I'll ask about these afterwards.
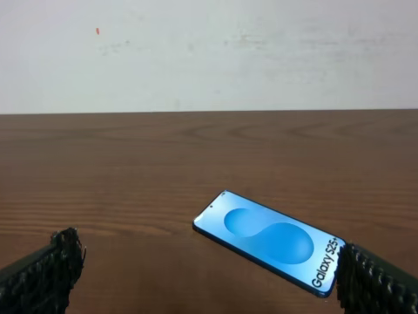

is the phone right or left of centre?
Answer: Right
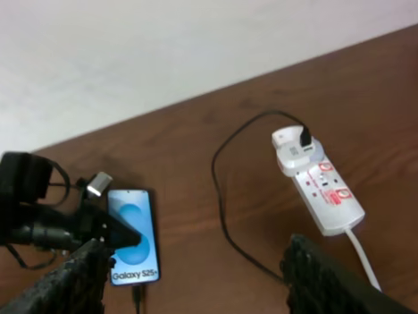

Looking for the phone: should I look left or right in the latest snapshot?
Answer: Left
